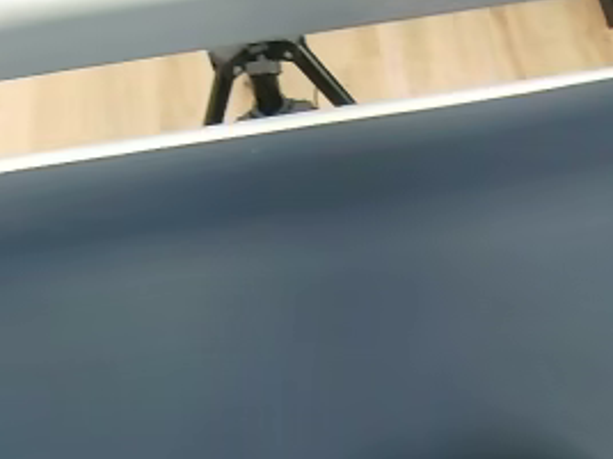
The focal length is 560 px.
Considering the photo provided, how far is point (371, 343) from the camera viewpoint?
0.150 metres

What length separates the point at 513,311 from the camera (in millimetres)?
152

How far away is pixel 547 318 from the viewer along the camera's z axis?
0.150 m

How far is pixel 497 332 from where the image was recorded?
15.0 cm
